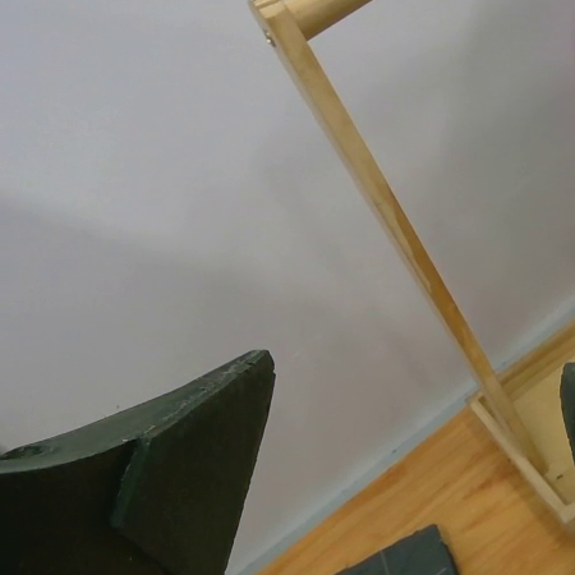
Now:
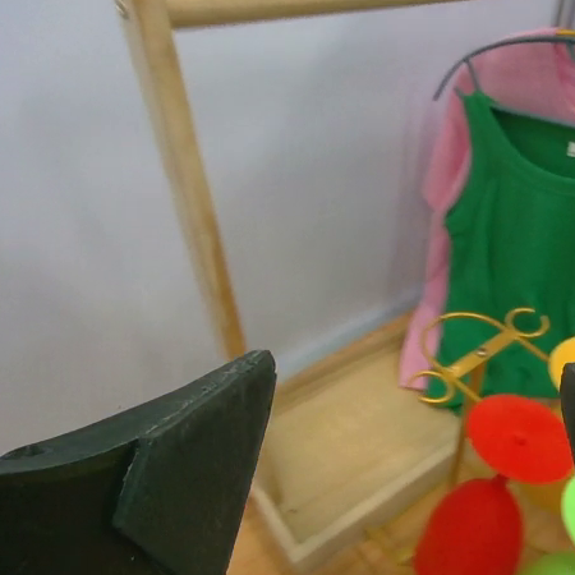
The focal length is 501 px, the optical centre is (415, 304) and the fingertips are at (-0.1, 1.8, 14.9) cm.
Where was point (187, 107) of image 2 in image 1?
[336, 98]
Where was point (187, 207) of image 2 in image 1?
[363, 185]
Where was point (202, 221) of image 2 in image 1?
[377, 192]
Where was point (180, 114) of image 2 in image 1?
[332, 104]
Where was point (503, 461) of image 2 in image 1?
out of view
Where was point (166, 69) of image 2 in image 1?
[310, 70]
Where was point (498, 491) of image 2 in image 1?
out of view
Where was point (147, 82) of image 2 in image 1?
[301, 88]
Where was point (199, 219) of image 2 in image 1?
[374, 190]
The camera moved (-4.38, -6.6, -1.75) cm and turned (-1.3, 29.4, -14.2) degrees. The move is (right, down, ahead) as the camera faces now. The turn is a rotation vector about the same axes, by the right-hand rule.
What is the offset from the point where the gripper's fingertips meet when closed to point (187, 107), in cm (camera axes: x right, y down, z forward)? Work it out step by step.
Same point in image 1: (336, 98)
Lens distortion: small
With the camera's turn undone = (336, 98) rotated by (1.3, -29.4, 14.2) degrees = (96, -16)
Shift in y = -16 - 107 = -123 px
Pixels from centre = -16 - 304 = -320 px
Depth = (focal length * move down - pixels from centre * move ahead) / shift = (501 * (-6.6) - (-320) * (-1.75)) / (-123) = (-3306.6 - 560) / (-123) = -3866.6 / (-123) = 31.4 cm
Right of the camera ~ -14.6 cm
Down from the camera ~ -12.5 cm
From the fingertips = (right, down, depth) - fingertips = (-14.6, -12.5, 31.4) - (-0.1, 1.8, 14.9) = (-14.5, -14.3, 16.5) cm
Would closing now pinch that exact spot? no
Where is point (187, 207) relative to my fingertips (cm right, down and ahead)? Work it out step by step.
Same point in image 1: (363, 185)
Lens distortion: small
With the camera's turn undone = (363, 185) rotated by (1.3, -29.4, 14.2) degrees = (105, 100)
Shift in y = 100 - 207 = -107 px
Pixels from centre = 100 - 304 = -204 px
Depth = (focal length * move down - pixels from centre * move ahead) / shift = (501 * (-6.6) - (-204) * (-1.75)) / (-107) = (-3306.6 - 357) / (-107) = -3663.6 / (-107) = 34.2 cm
Right of the camera ~ -15.8 cm
Down from the camera ~ -6.7 cm
From the fingertips = (right, down, depth) - fingertips = (-15.8, -6.7, 34.2) - (-0.1, 1.8, 14.9) = (-15.7, -8.5, 19.3) cm
Would closing now pinch that exact spot? no
